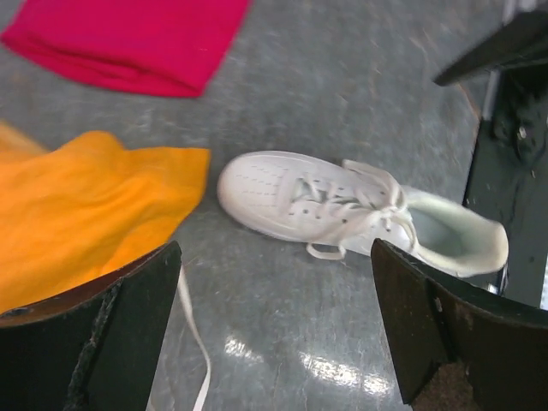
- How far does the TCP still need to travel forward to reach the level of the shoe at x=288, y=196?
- About 0.136 m
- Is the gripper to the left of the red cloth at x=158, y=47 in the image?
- No
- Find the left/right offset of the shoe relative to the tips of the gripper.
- 0.011 m right
